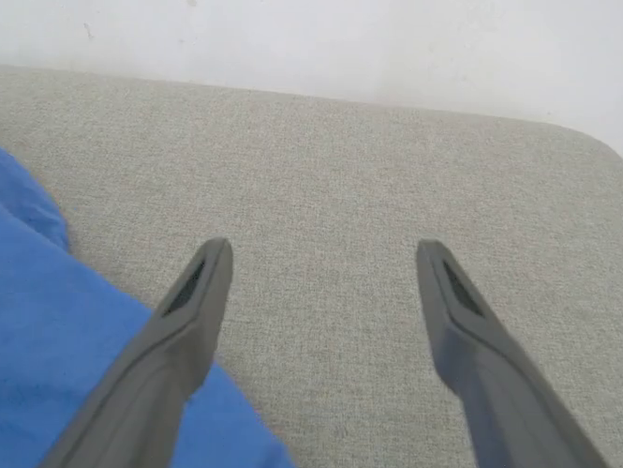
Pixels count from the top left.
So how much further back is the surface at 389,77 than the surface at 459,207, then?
189 millimeters
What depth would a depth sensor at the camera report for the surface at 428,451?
227 millimeters
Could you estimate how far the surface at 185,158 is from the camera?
357 millimeters
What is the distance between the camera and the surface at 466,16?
477 millimeters
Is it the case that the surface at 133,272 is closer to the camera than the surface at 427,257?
nope
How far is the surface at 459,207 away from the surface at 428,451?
184 millimeters
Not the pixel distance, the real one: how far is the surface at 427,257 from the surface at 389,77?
477 millimeters
